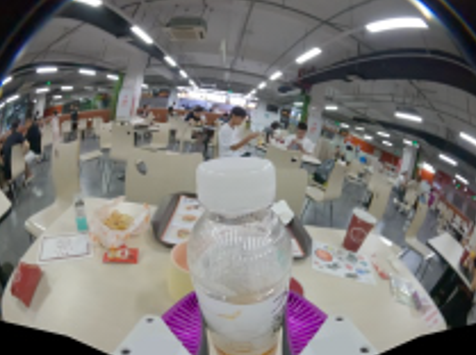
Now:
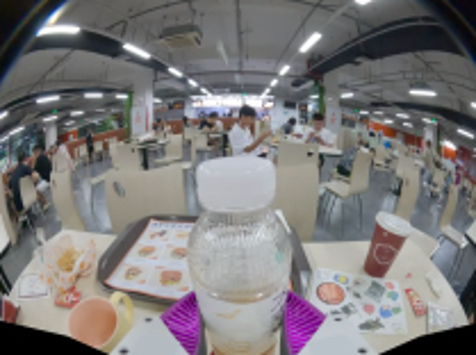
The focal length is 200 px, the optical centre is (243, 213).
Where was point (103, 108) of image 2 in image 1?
[91, 86]
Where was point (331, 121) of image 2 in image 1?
[311, 130]
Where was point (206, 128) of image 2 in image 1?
[192, 121]
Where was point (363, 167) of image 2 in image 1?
[339, 177]
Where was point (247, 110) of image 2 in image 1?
[238, 110]
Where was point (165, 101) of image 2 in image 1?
[151, 87]
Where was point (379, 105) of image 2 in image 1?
[361, 121]
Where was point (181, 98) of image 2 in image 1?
[167, 87]
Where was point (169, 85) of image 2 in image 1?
[159, 72]
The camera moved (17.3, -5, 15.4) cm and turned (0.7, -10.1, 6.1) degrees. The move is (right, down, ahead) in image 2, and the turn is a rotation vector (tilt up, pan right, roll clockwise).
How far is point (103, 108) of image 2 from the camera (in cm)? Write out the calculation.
Match in image 1: (91, 86)
Lens distortion: too large to triangulate
Depth ≈ 540.6 cm
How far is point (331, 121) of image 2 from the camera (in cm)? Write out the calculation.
Match in image 1: (311, 130)
Lens distortion: too large to triangulate
Depth ≈ 566.2 cm
